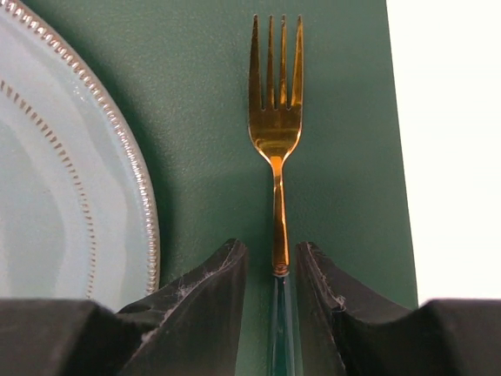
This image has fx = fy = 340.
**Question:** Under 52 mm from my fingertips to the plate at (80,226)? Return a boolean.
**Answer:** false

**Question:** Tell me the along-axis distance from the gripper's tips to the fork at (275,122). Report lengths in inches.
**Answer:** 2 in

